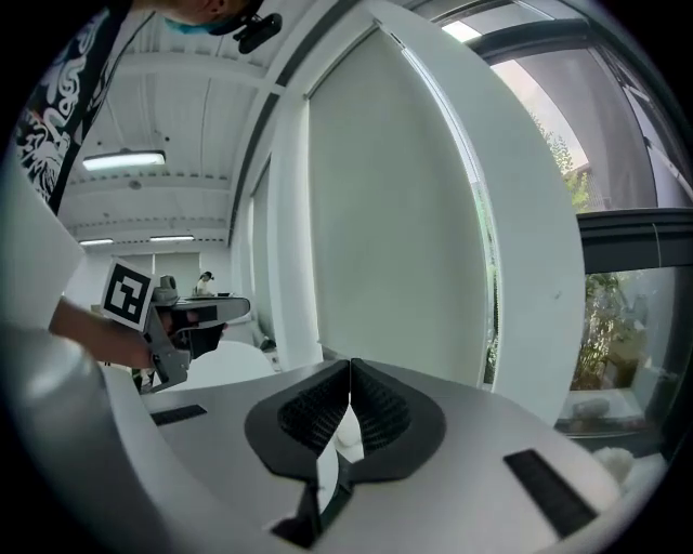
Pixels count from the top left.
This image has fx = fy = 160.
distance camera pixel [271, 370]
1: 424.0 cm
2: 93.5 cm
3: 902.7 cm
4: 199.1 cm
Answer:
2
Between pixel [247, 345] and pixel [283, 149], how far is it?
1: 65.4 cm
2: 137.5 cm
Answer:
2
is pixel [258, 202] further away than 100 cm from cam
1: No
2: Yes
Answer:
2
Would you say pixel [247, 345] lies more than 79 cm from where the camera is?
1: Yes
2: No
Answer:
1
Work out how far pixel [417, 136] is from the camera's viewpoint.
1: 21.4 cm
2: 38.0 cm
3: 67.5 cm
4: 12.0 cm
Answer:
2
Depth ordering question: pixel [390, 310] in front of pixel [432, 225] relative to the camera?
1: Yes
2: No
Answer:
2
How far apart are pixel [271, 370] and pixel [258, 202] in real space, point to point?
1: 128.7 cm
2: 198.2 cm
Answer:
2
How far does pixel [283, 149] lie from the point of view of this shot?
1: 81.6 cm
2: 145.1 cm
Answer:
1
